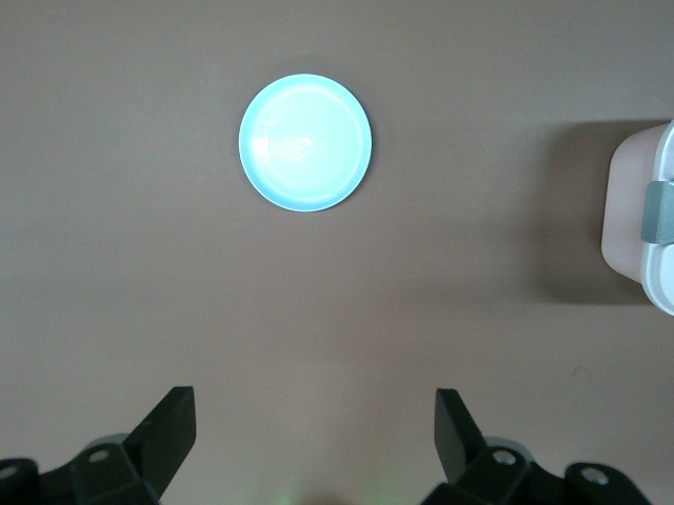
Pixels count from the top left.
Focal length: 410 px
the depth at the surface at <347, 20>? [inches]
The surface at <347, 20> sits about 21.5 inches away.
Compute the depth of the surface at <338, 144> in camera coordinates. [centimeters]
The camera is 57.1 centimeters from the surface at <338, 144>.
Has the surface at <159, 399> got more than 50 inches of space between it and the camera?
No
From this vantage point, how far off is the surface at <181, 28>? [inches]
Maybe 22.2 inches.
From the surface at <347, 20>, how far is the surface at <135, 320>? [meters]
Around 0.550 meters.
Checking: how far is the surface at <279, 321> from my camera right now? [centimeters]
I'd estimate 63.4 centimeters.
